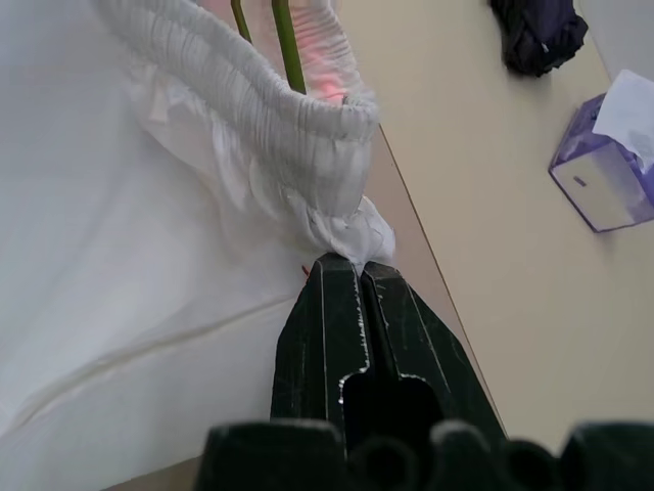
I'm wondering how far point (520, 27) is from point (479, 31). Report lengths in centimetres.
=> 3.6 cm.
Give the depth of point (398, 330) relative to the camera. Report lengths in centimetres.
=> 6.5 cm.
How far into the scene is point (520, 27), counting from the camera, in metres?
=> 0.374 m.
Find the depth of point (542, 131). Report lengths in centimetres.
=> 40.4 cm.
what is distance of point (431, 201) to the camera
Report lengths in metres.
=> 0.309 m.
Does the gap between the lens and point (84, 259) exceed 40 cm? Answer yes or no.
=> No.
